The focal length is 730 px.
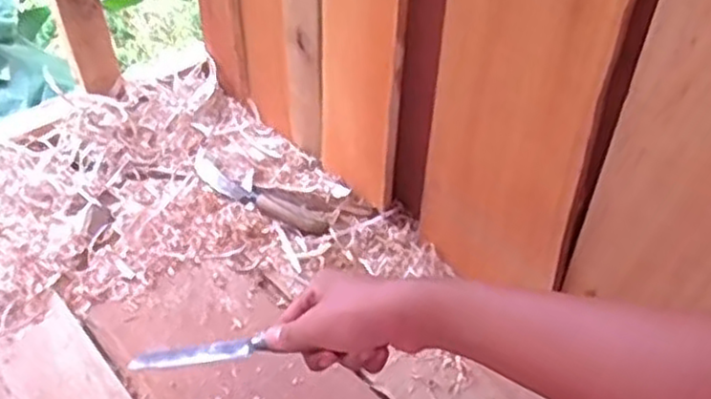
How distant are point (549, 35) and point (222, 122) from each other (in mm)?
547

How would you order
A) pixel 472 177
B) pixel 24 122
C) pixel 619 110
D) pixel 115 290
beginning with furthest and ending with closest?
pixel 24 122, pixel 115 290, pixel 472 177, pixel 619 110

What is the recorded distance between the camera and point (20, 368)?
2.337ft

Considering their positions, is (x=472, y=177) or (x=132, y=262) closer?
(x=472, y=177)

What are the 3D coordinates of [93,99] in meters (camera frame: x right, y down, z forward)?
(-0.343, -0.131, 0.950)

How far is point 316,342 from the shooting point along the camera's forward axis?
0.527 meters

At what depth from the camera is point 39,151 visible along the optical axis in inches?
35.36

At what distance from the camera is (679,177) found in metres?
0.515

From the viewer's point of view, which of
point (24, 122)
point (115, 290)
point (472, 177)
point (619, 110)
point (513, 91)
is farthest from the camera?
point (24, 122)

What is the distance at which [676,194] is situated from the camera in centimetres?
52.3

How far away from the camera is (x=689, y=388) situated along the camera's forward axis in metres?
0.430

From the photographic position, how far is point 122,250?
0.818 m

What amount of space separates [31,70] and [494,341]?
1.748 metres

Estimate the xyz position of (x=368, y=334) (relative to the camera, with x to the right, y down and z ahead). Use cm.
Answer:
(0.9, 9.7, 52.3)

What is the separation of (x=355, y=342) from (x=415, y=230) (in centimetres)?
31.6

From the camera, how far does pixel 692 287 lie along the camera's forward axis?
547 mm

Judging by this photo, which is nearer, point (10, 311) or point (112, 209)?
point (10, 311)

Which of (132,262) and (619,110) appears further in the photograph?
(132,262)

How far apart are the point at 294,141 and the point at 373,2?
28.6 centimetres

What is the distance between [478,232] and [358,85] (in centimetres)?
20.4

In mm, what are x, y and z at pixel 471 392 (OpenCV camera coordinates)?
(110, 183, 685)

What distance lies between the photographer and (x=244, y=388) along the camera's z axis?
27.67 inches

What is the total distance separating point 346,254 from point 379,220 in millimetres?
58
